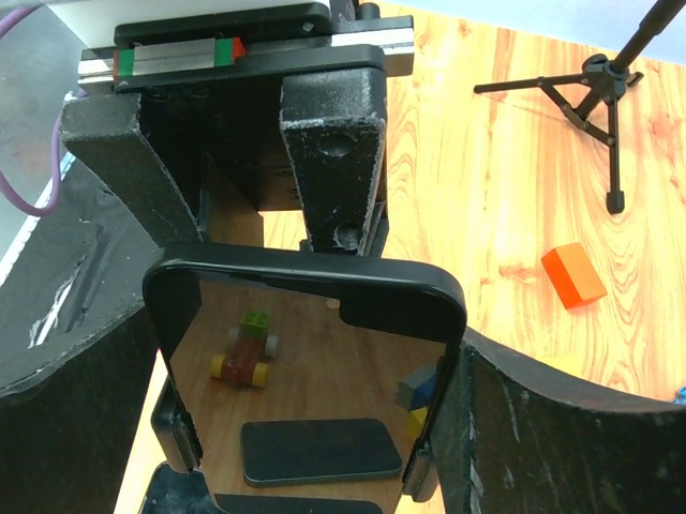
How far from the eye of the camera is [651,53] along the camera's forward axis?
0.602m

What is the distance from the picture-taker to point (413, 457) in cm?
13.2

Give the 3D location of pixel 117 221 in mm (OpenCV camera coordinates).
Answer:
(-202, -32, 394)

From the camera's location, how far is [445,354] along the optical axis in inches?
4.37

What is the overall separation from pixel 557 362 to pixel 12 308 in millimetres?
445

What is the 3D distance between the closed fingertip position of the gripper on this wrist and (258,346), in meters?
0.034

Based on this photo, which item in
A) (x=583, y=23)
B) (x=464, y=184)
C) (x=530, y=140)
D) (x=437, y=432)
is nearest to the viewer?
(x=437, y=432)

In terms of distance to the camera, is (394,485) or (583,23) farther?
(583,23)

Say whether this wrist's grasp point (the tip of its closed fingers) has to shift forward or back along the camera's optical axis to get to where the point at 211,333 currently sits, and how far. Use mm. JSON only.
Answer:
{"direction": "back", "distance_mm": 35}

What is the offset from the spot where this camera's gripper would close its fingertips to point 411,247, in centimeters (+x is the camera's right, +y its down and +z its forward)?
(8.0, -2.5, 27.4)

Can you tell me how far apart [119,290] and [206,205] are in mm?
295

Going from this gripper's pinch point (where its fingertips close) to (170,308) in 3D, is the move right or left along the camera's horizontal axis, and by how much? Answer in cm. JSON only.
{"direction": "left", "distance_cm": 2.3}

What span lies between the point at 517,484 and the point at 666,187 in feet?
1.694

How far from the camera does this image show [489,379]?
0.089 meters

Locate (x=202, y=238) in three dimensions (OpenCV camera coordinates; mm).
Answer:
(-40, -5, 126)

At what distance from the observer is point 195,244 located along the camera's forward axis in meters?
0.106

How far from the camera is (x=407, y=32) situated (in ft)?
0.334

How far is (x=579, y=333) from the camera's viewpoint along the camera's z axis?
408 mm

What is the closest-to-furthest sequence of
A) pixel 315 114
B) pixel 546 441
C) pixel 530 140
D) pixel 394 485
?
pixel 546 441
pixel 315 114
pixel 394 485
pixel 530 140

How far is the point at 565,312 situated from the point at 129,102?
0.405 m

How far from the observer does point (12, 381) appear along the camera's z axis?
3.03 inches

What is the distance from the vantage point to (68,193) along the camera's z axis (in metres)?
0.398

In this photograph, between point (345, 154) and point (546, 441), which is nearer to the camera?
point (546, 441)

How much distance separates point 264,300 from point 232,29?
6.0cm

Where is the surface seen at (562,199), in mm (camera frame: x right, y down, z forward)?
(212, -56, 466)

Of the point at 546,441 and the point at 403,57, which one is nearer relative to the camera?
the point at 546,441
